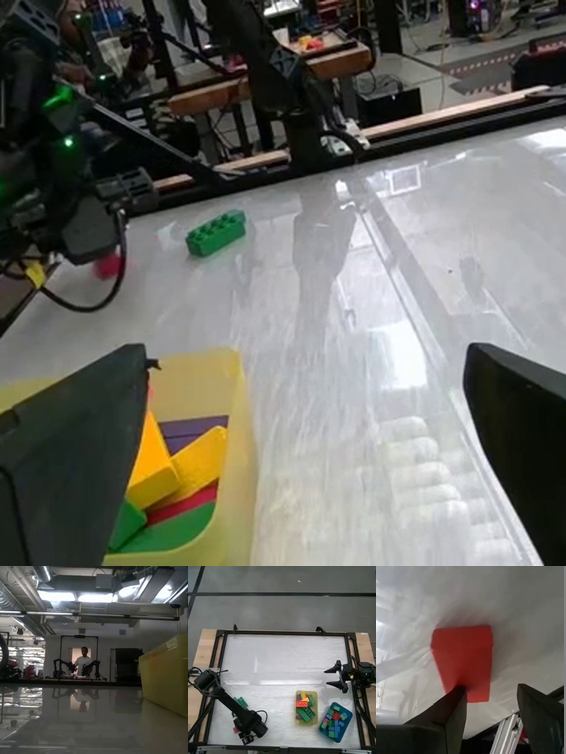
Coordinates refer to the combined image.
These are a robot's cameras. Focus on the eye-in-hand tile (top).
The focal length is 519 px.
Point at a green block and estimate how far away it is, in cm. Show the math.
Position in the image: (216, 233)
Endpoints: (188, 249), (245, 218)
Span in pixels = sqrt((245 - 188)**2 + (249 - 218)**2) = 65 px
Actual span ~ 7.7 cm
Depth = focal length * actual span / span in pixels = 519 * 7.7 / 65 = 61.5 cm
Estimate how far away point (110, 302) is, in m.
0.562
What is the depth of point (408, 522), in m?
0.256
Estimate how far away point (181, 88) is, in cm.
212.4
